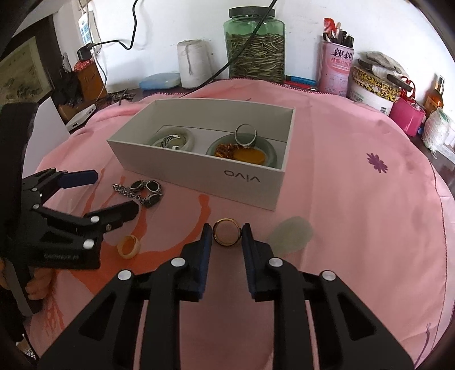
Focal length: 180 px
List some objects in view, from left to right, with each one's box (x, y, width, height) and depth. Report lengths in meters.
- white vivo box: [108, 98, 186, 112]; 0.206 m
- silver black bracelet: [112, 180, 50, 28]; 0.161 m
- beige ring: [117, 235, 23, 24]; 0.123 m
- silver ring: [160, 134, 27, 16]; 0.183 m
- white paper roll: [177, 40, 35, 49]; 0.310 m
- pink pen holder can: [318, 41, 36, 56]; 0.200 m

